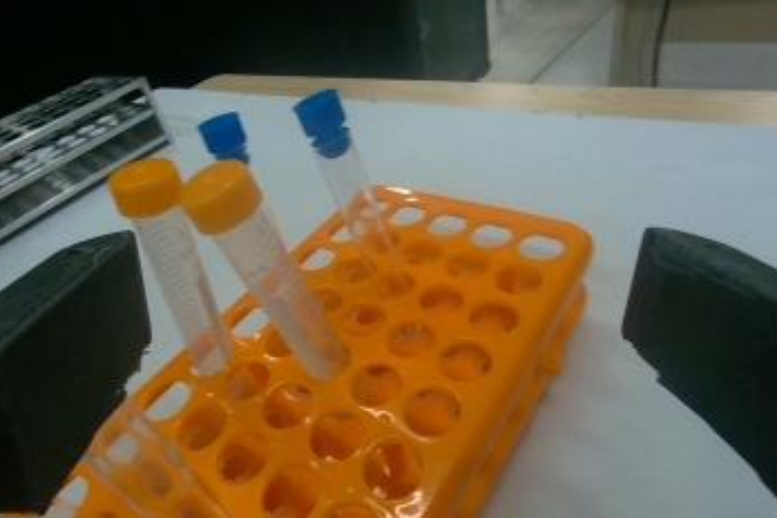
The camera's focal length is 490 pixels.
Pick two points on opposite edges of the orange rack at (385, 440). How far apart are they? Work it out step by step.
Actual size ~ 12.9 cm
Edge pixels: (295, 251), (497, 475)
Size in pixels = sqrt((497 - 295)**2 + (475 - 251)**2) = 302 px
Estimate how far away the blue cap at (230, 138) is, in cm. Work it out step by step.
Actual size ~ 1.4 cm
Edge pixels: (208, 147), (244, 134)
Size in pixels = sqrt((244 - 208)**2 + (147 - 134)**2) = 38 px
Distance = focal length * actual size / size in pixels = 490 * 1.4 / 38 = 18.1 cm
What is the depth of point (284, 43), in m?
1.327
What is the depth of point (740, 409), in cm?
6.7
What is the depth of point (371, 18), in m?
1.562
